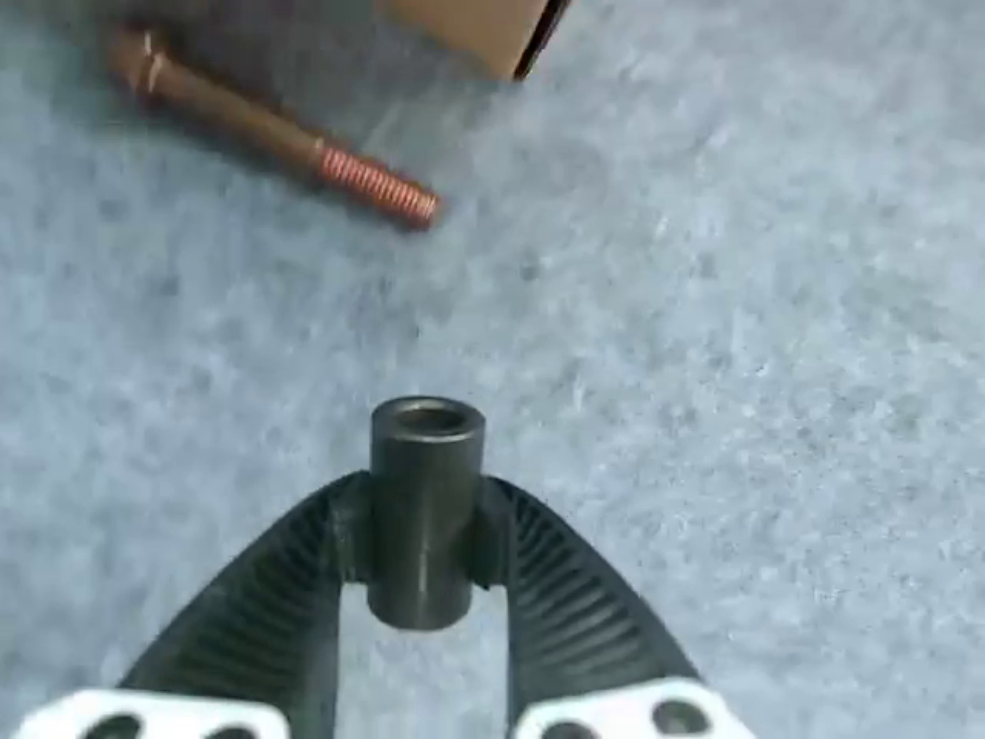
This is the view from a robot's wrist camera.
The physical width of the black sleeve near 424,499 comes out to 17mm.
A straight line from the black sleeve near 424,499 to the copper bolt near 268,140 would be 86mm long.
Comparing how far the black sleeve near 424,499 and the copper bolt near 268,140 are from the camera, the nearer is the black sleeve.
